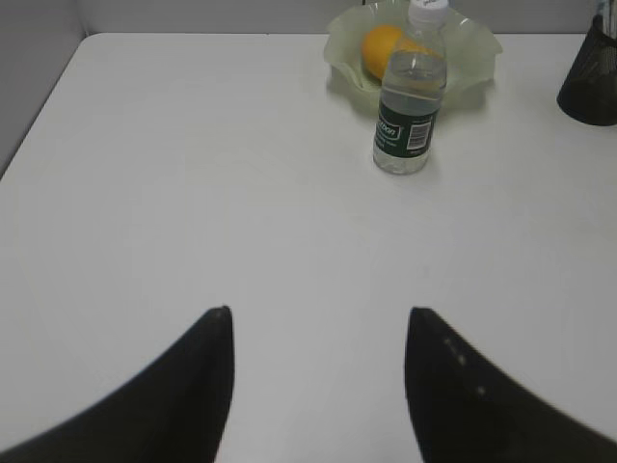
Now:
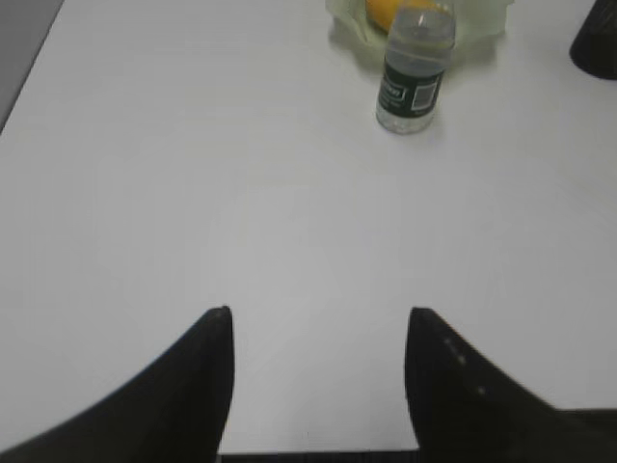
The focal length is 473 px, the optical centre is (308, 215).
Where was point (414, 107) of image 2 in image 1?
[409, 146]
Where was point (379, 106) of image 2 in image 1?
[375, 148]
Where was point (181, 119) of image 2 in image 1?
[181, 159]
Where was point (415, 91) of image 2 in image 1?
[410, 129]
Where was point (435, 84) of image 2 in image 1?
[429, 123]
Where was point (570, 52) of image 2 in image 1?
[557, 100]
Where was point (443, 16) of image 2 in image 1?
[435, 59]
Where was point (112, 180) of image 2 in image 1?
[109, 217]
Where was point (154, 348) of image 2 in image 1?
hidden
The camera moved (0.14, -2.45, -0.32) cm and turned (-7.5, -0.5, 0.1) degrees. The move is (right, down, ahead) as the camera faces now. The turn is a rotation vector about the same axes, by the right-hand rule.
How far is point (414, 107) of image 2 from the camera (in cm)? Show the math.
In image 1: (409, 146)
Lens distortion: small
Without the rotation = (409, 146) rotated by (7.5, 0.5, -0.1) degrees = (416, 81)
Disparity in y = 81 - 107 = -26 px
Pixels from centre = 81 - 215 = -134 px
Depth = (focal length * move down - pixels from centre * move ahead) / disparity = (473 * (-2.45) - (-134) * (-0.32)) / (-26) = (-1158.85 - 42.88) / (-26) = -1201.73 / (-26) = 46.2 cm
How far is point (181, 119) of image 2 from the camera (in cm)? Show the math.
In image 1: (181, 159)
Lens distortion: small
Without the rotation = (181, 159) rotated by (7.5, 0.5, -0.1) degrees = (182, 95)
Disparity in y = 95 - 119 = -24 px
Pixels from centre = 95 - 215 = -120 px
Depth = (focal length * move down - pixels from centre * move ahead) / disparity = (473 * (-2.45) - (-120) * (-0.32)) / (-24) = (-1158.85 - 38.4) / (-24) = -1197.25 / (-24) = 49.9 cm
